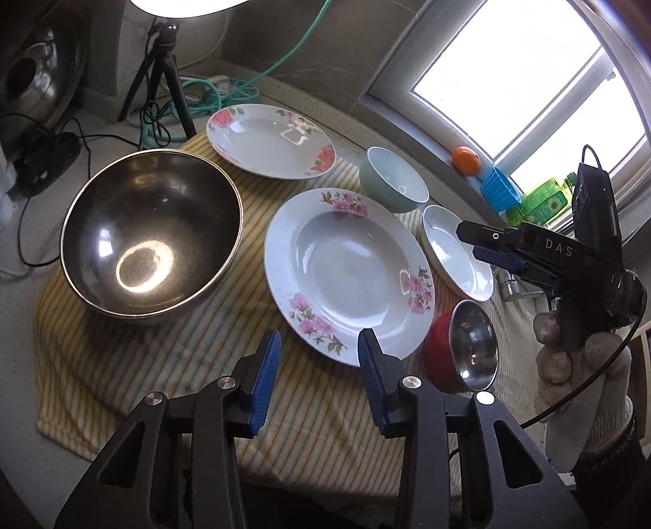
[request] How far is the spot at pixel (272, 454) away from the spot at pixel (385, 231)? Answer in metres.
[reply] 0.270
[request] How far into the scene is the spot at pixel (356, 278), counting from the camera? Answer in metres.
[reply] 0.272
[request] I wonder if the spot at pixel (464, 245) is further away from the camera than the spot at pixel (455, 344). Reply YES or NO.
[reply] YES
